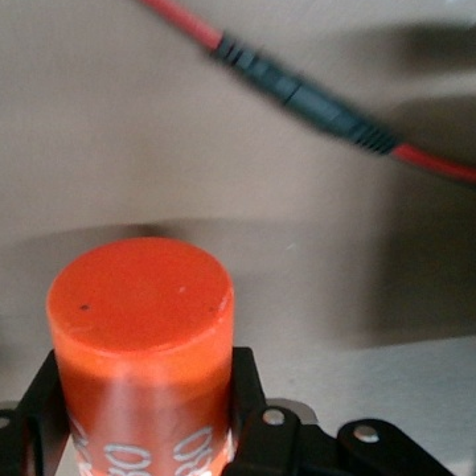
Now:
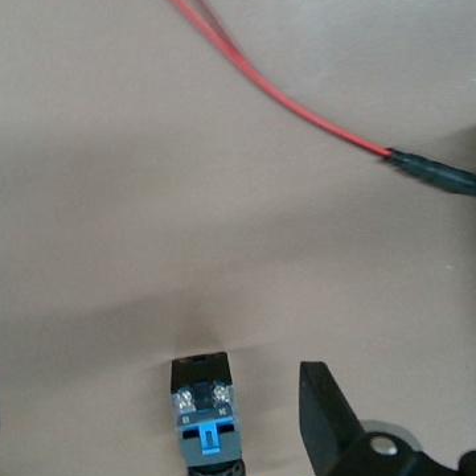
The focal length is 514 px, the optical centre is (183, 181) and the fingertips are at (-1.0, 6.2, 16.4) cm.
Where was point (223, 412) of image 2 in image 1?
out of view
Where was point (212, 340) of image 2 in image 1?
out of view
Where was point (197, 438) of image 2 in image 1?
out of view
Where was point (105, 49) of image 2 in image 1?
out of view
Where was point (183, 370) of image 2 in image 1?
out of view
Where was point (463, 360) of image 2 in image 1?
[287, 371]
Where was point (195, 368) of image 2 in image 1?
out of view
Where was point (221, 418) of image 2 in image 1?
out of view
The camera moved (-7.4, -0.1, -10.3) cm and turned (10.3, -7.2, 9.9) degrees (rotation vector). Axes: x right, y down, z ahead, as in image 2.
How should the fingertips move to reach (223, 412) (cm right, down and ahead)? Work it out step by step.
Same point in image 1: out of view, so can't triangulate
Depth by eye ≈ 23.5 cm
Right of the camera = (x − centre x) × depth / focal length = (223 − 183) × 23.5 / 514 = 1.8 cm
Down from the camera = (y − centre y) × depth / focal length = (412 − 181) × 23.5 / 514 = 10.6 cm
From the fingertips = (right, down, depth) − fingertips = (1.8, 10.6, 23.5) − (-1.0, 6.2, 16.4) = (2.8, 4.4, 7.1) cm
Between the fingers? no
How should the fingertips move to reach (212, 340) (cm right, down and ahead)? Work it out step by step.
Same point in image 1: out of view, so can't triangulate
Depth by eye ≈ 26.6 cm
Right of the camera = (x − centre x) × depth / focal length = (212 − 183) × 26.6 / 514 = 1.5 cm
Down from the camera = (y − centre y) × depth / focal length = (340 − 181) × 26.6 / 514 = 8.2 cm
From the fingertips = (right, down, depth) − fingertips = (1.5, 8.2, 26.6) − (-1.0, 6.2, 16.4) = (2.5, 2.0, 10.2) cm
Between the fingers? no
